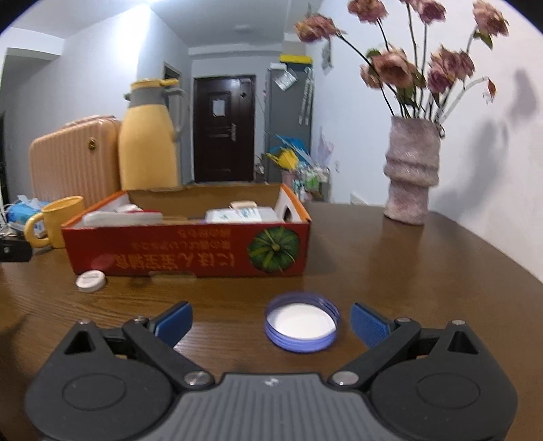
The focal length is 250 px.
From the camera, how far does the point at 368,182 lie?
1.28m

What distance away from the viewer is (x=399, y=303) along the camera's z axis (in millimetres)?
259

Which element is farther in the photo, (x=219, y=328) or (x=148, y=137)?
(x=148, y=137)

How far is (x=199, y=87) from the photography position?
3970 millimetres

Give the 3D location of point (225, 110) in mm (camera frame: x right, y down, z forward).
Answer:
(-882, -2503, 4188)

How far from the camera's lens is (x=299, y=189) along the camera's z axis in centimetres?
222.4

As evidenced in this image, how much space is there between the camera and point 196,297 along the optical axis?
26.3 centimetres

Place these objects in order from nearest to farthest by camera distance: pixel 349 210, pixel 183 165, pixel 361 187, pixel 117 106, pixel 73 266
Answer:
pixel 73 266 < pixel 349 210 < pixel 361 187 < pixel 117 106 < pixel 183 165

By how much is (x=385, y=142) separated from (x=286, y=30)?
312.2 cm

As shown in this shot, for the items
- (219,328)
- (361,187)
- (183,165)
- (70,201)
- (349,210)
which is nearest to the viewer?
(219,328)

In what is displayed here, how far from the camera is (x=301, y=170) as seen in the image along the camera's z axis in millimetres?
2130

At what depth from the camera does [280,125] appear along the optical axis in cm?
280.7

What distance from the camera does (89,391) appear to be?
0.04 meters

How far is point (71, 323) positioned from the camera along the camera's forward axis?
0.641ft

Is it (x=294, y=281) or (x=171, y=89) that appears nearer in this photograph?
(x=294, y=281)

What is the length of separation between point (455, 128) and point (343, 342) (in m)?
0.71

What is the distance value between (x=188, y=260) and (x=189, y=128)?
15.625 ft

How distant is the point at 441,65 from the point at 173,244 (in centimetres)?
54.1

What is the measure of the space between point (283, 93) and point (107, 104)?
2.12m

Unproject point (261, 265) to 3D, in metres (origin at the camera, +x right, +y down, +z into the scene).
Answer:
(-0.013, 0.024, 0.296)

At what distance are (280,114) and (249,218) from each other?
290.7 centimetres

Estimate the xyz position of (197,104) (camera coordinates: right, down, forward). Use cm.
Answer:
(-143.6, -265.9, 410.9)
